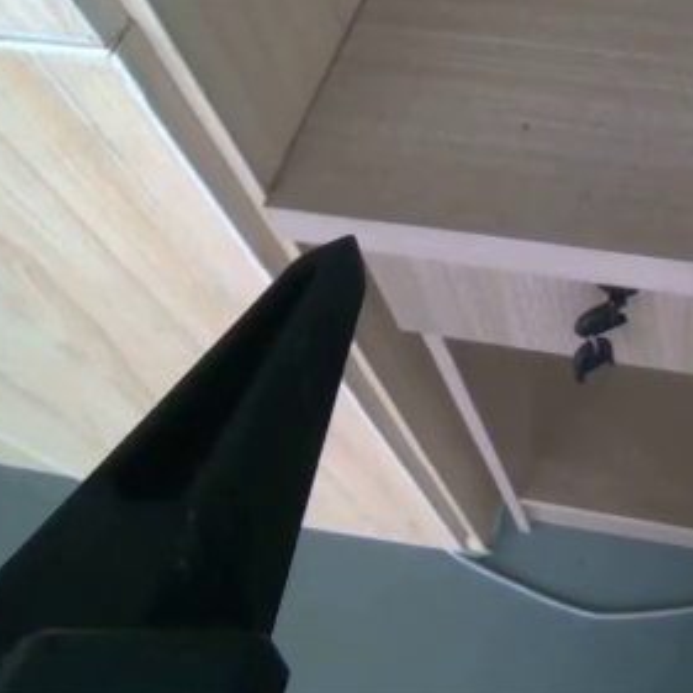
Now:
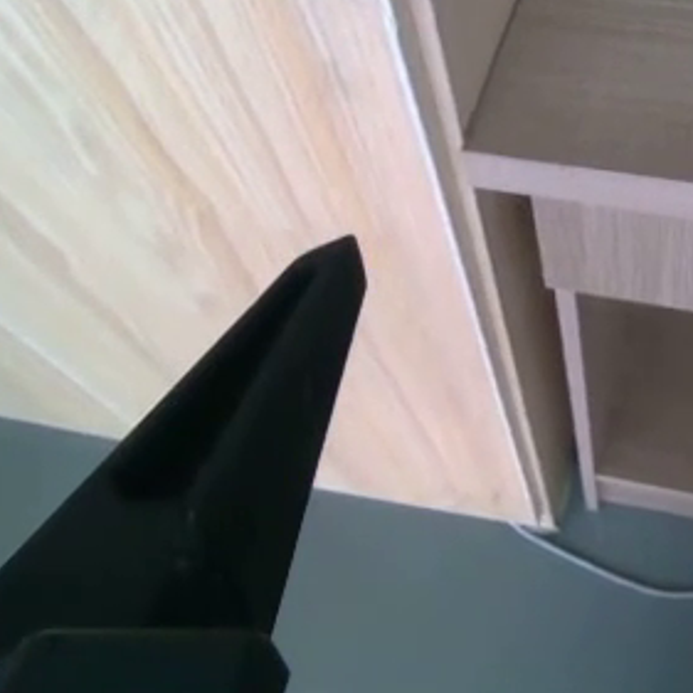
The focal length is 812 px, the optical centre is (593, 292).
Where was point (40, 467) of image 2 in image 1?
out of view
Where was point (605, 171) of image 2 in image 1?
[406, 225]
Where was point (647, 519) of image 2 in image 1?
[581, 540]
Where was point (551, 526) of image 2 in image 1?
[482, 550]
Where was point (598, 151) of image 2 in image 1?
[401, 204]
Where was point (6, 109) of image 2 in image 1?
out of view
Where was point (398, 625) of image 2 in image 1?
[328, 652]
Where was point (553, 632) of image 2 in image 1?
[483, 658]
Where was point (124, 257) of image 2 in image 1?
out of view
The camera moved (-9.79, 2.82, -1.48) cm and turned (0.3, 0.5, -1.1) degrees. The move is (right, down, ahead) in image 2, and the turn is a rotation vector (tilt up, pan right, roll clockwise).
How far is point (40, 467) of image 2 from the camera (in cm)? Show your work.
Same point in image 1: out of view, so can't triangulate
Depth ≈ 112.7 cm
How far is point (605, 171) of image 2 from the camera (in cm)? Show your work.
Same point in image 1: (406, 225)
Lens distortion: small
Corrected for the turn = (406, 225) rotated by (-0.3, -0.5, 1.1) degrees = (400, 225)
Parallax in x = 400 - 605 = -205 px
Pixels from centre = 400 - 593 = -193 px
Depth = (focal length · move right - pixels from centre · move ahead) / parallax = (812 · (-9.79) - (-193) · (-1.48)) / (-205) = (-7949.48 - 285.64) / (-205) = -8235.12 / (-205) = 40.2 cm
